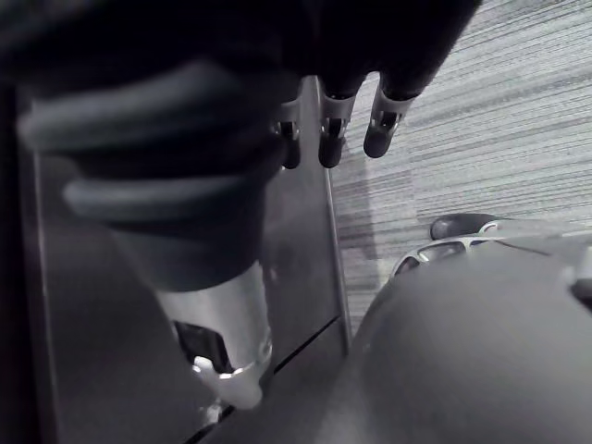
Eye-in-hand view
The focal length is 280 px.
Tell me the distance between the camera and the spot at pixel 372,401. Measure in centimeters.
Answer:
11.6 centimeters.
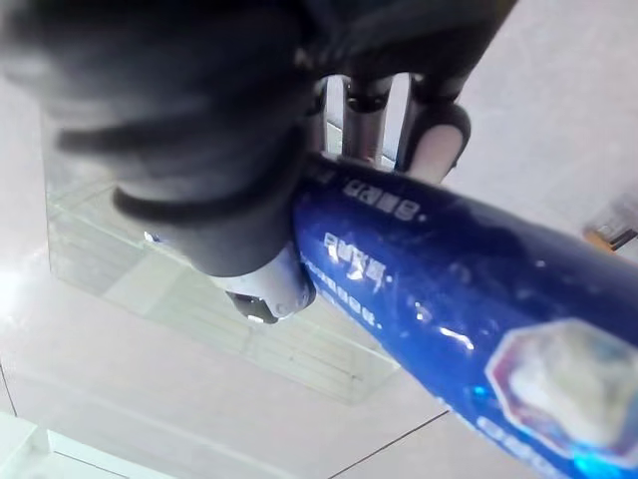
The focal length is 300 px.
Tell me the distance between the camera and the spot at pixel 525,210. Measure in centimeters.
Answer:
45.3 centimeters.
